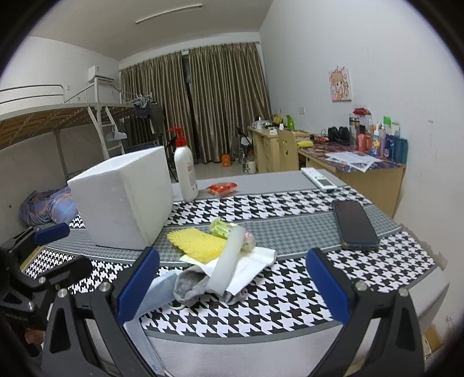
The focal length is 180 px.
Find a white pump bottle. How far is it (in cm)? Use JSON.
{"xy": [186, 168], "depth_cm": 43.9}
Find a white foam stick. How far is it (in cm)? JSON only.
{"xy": [229, 264], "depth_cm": 21.9}
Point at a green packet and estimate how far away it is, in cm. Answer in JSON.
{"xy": [220, 228], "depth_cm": 28.4}
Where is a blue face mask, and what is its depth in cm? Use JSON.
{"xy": [154, 293], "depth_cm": 17.2}
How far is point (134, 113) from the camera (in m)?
2.515
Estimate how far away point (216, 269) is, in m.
0.212
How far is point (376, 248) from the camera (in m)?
0.222
